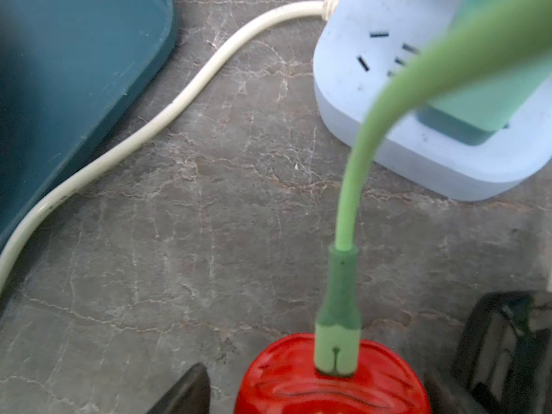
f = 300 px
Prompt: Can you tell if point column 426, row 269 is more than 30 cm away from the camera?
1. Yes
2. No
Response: 2. No

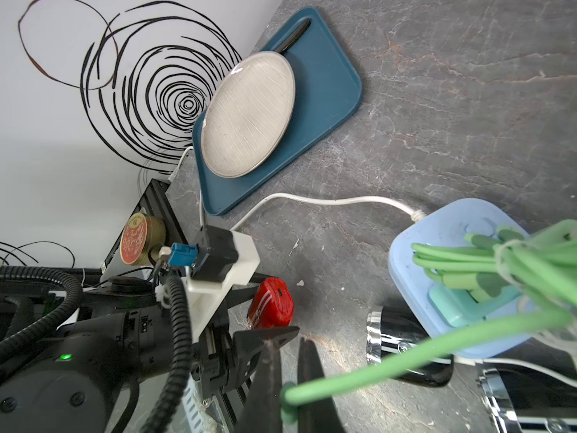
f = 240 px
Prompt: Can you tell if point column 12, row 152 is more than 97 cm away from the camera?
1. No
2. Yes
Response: 1. No

